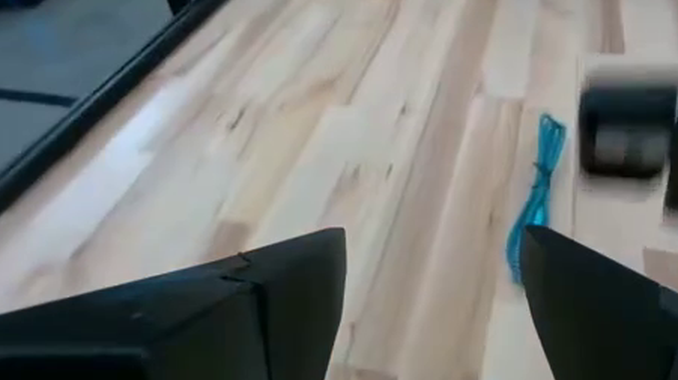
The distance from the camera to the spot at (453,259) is 32.2 centimeters.
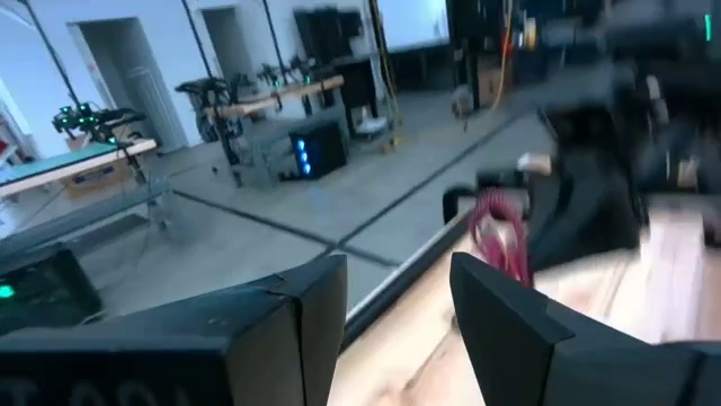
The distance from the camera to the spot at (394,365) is 43.8 centimeters.
